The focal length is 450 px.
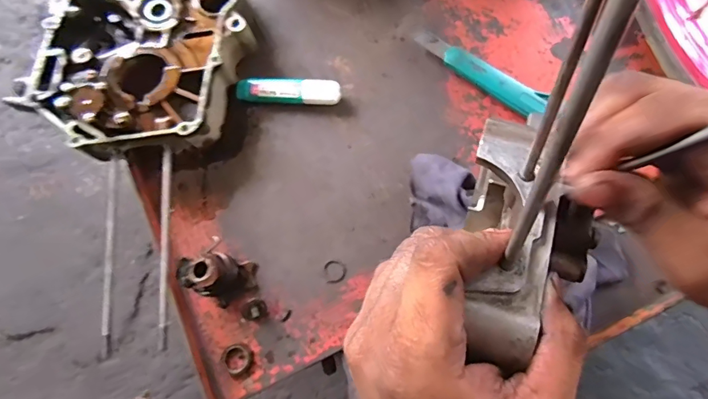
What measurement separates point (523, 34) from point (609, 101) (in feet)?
1.113

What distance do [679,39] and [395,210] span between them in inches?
12.66

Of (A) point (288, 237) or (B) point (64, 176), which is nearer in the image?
(A) point (288, 237)

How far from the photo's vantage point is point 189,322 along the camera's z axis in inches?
17.75

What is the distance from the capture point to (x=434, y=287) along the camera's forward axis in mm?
163

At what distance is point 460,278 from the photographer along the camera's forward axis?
166 mm

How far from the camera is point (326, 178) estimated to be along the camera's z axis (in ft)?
1.504

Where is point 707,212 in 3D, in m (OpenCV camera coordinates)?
(0.137, 0.005, 0.161)

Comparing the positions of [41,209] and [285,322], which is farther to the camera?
[41,209]

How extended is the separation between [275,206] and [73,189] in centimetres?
38.5

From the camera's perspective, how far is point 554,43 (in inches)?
17.94

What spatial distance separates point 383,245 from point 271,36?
0.262 m

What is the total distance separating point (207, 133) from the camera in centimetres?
46.0

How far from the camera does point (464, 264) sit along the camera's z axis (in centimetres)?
16.8

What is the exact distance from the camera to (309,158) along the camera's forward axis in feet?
1.533

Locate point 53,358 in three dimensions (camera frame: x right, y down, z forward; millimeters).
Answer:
(-370, 196, 650)

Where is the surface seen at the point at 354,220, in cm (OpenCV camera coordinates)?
(0.3, 1.9, 45.0)

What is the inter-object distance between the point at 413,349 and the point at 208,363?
0.337 meters

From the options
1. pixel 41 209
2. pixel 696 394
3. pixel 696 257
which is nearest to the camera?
pixel 696 257

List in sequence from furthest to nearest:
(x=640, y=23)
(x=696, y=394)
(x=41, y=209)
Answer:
(x=41, y=209) → (x=696, y=394) → (x=640, y=23)

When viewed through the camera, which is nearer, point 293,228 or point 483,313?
point 483,313

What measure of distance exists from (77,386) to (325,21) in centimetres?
54.4

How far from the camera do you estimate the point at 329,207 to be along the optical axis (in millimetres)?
454
